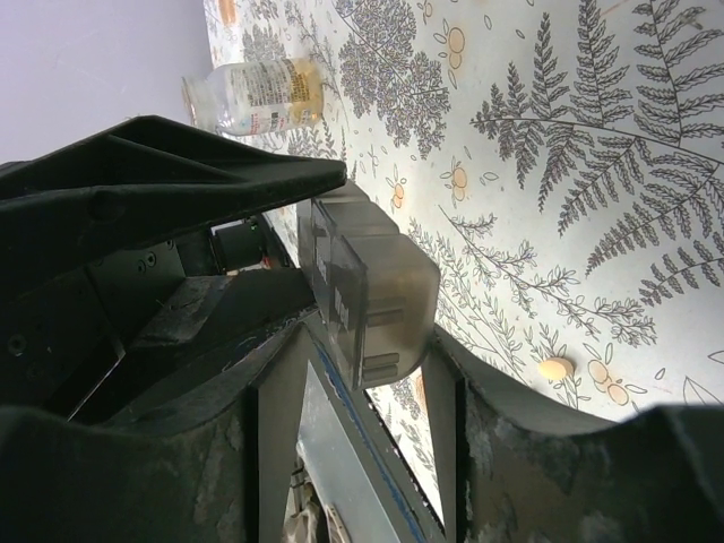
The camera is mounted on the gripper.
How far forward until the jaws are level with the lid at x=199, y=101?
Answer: 8.1 in
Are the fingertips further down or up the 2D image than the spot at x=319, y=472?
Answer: up
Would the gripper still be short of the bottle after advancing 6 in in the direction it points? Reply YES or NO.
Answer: YES
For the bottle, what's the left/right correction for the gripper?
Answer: 3.3 in left
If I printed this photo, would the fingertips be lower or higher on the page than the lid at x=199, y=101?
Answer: lower
